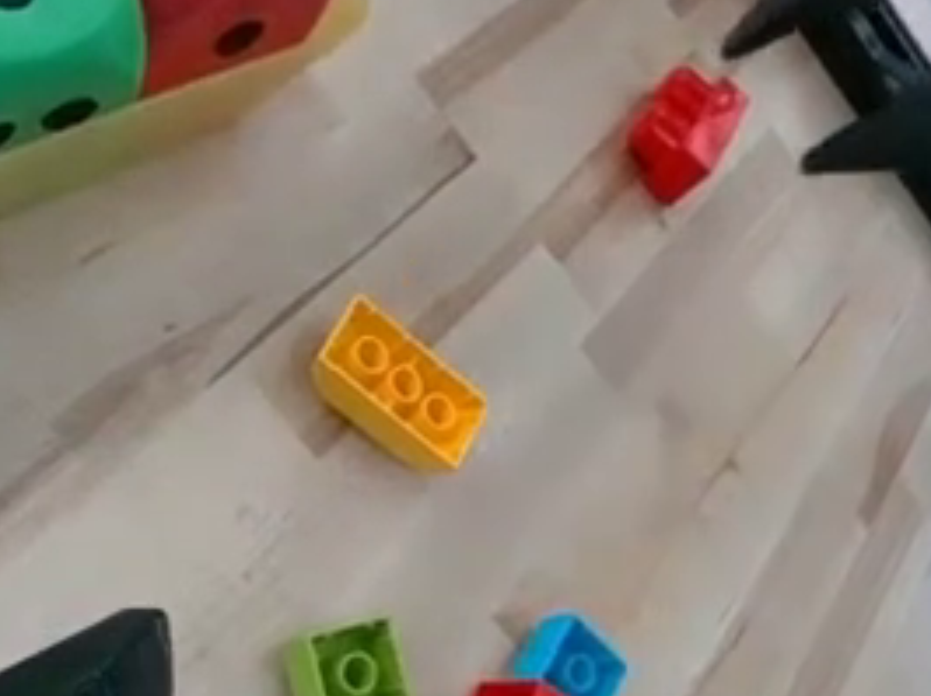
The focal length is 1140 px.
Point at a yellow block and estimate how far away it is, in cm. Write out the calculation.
Pixel: (393, 389)
Edges: (331, 339), (469, 446)
Span in the image = sqrt((469 - 331)^2 + (446 - 339)^2) = 175 px
Physical span ≈ 6.3 cm
Depth = focal length * physical span / span in the image = 1140 * 6.3 / 175 = 41.0 cm
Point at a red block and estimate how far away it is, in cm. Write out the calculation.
Pixel: (694, 110)
Edges: (649, 186), (714, 82)
Span in the image = sqrt((714 - 649)^2 + (186 - 82)^2) = 123 px
Physical span ≈ 5.9 cm
Depth = focal length * physical span / span in the image = 1140 * 5.9 / 123 = 54.7 cm
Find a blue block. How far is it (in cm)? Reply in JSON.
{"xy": [572, 655], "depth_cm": 40.7}
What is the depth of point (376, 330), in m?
0.40
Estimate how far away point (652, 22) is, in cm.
57.3
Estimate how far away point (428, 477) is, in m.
0.42
